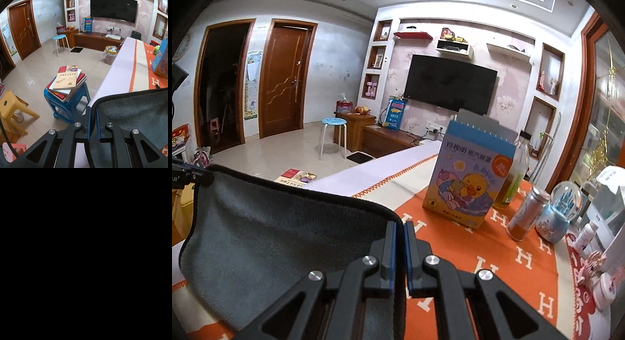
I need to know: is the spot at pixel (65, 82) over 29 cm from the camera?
yes
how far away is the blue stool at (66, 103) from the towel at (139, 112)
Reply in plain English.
Around 45.8 cm, point to point.
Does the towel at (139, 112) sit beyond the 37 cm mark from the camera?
no
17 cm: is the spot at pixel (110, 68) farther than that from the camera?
yes
